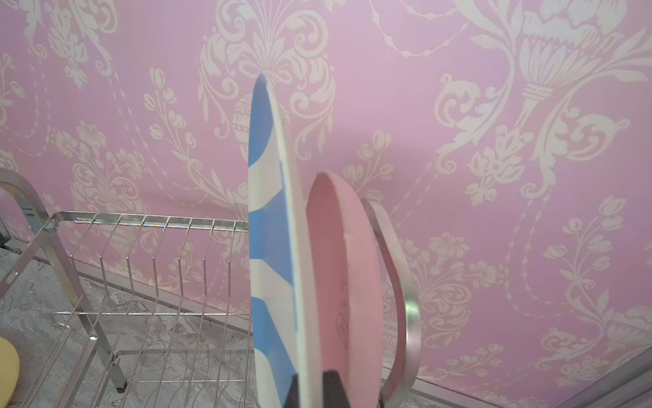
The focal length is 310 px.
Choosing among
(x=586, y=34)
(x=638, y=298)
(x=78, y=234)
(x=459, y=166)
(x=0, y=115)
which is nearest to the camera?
(x=586, y=34)

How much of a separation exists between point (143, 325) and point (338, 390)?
24.38 inches

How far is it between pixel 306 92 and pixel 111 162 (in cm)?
35.6

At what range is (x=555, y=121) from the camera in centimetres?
32.2

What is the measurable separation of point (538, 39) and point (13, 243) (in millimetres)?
990

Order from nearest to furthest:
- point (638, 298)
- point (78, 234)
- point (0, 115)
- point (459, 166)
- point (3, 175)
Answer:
point (3, 175), point (459, 166), point (638, 298), point (0, 115), point (78, 234)

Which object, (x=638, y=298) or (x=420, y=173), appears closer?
(x=420, y=173)

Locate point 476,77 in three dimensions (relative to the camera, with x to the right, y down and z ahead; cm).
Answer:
(14.9, -11.7, 31.7)

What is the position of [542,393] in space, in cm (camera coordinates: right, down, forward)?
(38.3, 31.6, 55.3)

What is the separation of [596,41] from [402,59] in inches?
6.41

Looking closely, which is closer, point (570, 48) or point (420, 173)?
point (570, 48)

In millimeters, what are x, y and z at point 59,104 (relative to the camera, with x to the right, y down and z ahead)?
(-402, -140, 450)

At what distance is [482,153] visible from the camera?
0.354 meters

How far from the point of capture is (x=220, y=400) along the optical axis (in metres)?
0.496

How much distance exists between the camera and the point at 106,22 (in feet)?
1.212

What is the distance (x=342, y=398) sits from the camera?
7.8 centimetres

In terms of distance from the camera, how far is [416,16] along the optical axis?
0.301 meters

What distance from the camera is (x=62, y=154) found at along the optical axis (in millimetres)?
503

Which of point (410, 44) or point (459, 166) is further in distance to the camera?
point (459, 166)

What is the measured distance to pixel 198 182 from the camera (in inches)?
18.47

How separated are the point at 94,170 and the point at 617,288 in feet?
2.591

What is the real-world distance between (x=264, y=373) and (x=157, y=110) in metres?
0.374

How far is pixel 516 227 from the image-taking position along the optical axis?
0.394 metres
